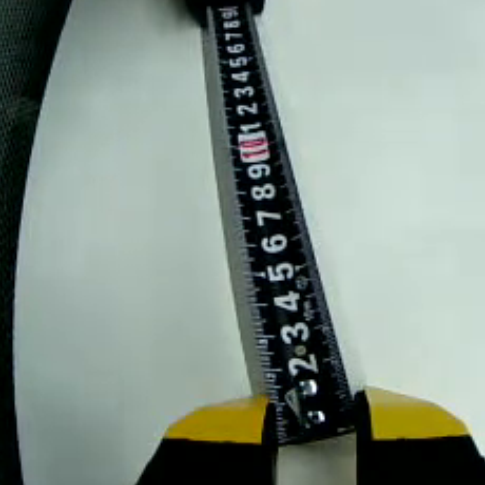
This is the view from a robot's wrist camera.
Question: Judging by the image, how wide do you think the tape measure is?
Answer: about 0.026 m

